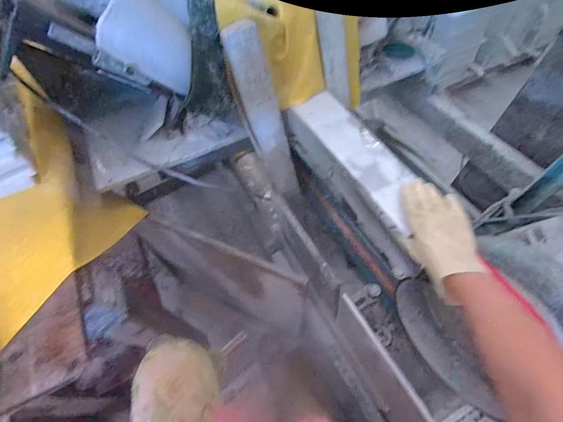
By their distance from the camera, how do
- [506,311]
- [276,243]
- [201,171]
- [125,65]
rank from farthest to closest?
[201,171], [276,243], [125,65], [506,311]

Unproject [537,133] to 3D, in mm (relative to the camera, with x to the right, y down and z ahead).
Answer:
(925, -281, 1044)

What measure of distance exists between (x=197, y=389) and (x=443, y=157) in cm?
163.2

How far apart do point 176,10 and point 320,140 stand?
351 mm

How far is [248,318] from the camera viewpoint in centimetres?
113.9

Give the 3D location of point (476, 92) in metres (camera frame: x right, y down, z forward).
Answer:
(1.230, -0.746, 1.819)

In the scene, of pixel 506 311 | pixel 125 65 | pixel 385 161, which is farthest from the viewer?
pixel 385 161

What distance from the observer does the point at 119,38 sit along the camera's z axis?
1.512ft

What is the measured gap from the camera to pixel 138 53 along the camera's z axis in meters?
0.494

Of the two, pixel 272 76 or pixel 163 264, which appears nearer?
pixel 272 76

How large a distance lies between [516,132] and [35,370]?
1.506 meters

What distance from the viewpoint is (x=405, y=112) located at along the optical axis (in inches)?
61.51

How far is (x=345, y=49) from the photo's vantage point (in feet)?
2.214

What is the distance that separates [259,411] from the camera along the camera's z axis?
1.038m

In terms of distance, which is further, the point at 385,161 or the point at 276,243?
the point at 276,243

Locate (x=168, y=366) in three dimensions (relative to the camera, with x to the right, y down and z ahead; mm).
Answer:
(-137, 189, 349)

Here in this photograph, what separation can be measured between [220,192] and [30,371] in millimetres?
1101

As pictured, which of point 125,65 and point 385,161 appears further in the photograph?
point 385,161

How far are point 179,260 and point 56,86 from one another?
68.5cm

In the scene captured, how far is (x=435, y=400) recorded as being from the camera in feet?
3.118

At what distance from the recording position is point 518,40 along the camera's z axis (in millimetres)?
1663

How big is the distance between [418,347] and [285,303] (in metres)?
0.540

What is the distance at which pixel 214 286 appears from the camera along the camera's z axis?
115.7 cm
